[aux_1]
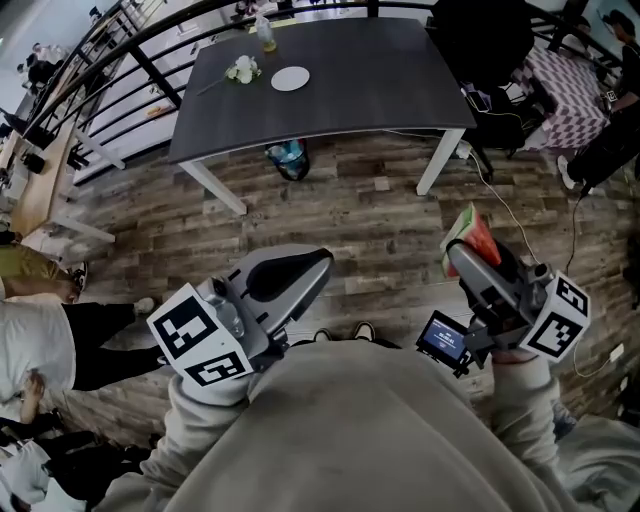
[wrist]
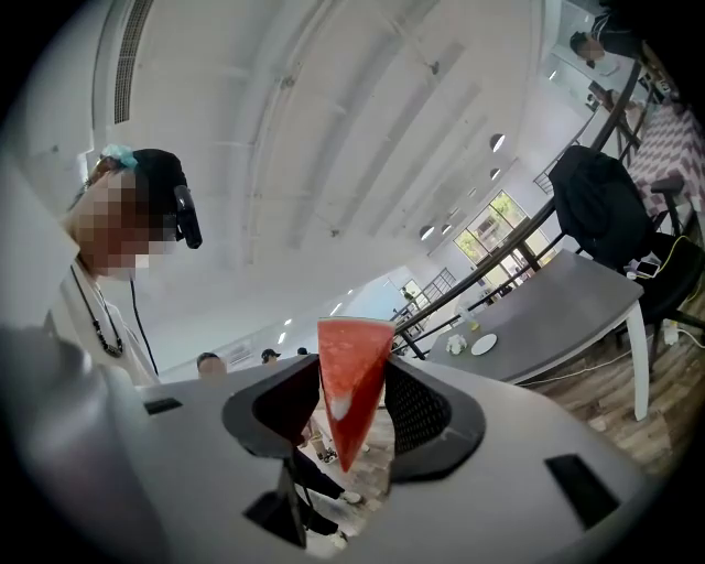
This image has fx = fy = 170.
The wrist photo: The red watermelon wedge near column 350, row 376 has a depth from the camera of 0.08 m.
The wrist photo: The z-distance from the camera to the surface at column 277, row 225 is 2.77 m.
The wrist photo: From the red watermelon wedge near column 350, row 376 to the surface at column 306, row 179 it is 2.98 m.
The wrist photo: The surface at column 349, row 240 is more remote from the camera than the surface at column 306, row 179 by 2.22 m.
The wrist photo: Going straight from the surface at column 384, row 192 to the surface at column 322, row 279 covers 2.63 m.
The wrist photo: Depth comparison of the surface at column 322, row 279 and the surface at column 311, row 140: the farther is the surface at column 322, row 279.
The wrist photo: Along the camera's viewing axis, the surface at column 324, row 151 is 2.22 m out.
